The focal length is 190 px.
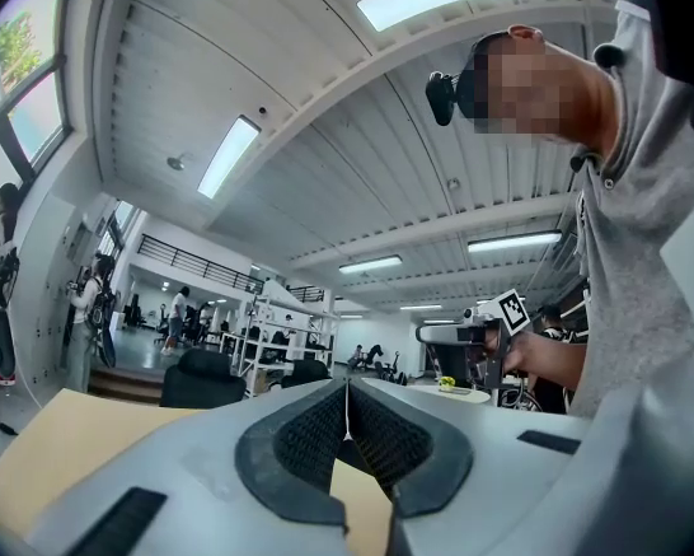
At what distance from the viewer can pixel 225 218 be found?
2790 mm

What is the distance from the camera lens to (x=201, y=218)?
8.826ft

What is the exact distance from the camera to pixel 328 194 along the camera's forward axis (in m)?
2.220

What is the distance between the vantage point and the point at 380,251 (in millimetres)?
3350

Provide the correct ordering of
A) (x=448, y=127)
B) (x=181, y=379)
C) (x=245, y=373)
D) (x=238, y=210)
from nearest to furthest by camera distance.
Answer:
(x=181, y=379)
(x=448, y=127)
(x=238, y=210)
(x=245, y=373)

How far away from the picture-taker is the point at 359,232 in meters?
2.912

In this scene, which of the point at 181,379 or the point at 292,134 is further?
the point at 292,134

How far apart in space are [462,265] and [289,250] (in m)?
3.413

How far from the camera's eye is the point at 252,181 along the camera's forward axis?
2061mm

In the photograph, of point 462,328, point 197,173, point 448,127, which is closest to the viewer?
point 462,328

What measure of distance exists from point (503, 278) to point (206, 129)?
17.433ft

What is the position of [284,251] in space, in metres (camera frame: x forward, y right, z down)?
(3.759, -1.269, -0.546)

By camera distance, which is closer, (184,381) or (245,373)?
(184,381)

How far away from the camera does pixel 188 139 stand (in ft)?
4.619

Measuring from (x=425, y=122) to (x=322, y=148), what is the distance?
946 millimetres

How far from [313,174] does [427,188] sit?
1.271 metres

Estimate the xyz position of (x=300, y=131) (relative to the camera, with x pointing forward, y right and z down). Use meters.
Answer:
(1.473, -0.411, -1.320)

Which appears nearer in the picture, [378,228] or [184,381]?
[184,381]

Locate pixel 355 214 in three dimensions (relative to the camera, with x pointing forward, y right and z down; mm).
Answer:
(2536, 113, -863)

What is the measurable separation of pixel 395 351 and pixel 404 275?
1.978 meters

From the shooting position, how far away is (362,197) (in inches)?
87.89

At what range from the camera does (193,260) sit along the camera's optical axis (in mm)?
4811

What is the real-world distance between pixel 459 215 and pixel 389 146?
1282 mm
